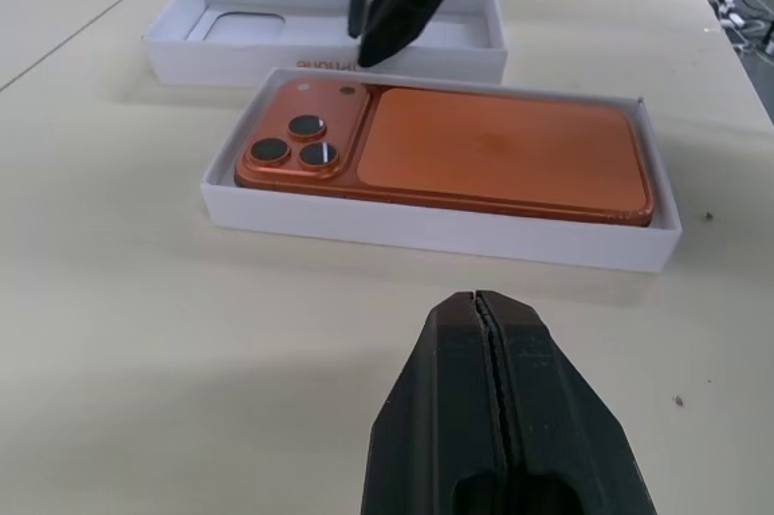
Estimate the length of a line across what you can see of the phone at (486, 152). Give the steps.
Actual size ≈ 14.8 cm
Endpoints: (254, 132), (644, 167)
Size in pixels = √((644 - 254)² + (167 - 132)²) = 392 px
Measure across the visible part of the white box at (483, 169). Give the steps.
Actual size ≈ 16.8 cm
Endpoints: (224, 145), (671, 188)
Size in pixels = √((671 - 224)² + (188 - 145)²) = 449 px
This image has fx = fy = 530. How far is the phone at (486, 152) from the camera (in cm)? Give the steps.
Depth = focal length × actual size / size in pixels = 530 × 14.8 / 392 = 20.0 cm
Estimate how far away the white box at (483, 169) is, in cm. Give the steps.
Depth = focal length × actual size / size in pixels = 530 × 16.8 / 449 = 19.8 cm
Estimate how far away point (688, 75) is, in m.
0.299
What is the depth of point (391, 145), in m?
0.199
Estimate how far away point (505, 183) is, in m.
0.187
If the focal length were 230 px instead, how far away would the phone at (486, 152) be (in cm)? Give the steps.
Depth = focal length × actual size / size in pixels = 230 × 14.8 / 392 = 8.7 cm
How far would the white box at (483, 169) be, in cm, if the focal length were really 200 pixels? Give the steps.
Depth = focal length × actual size / size in pixels = 200 × 16.8 / 449 = 7.5 cm
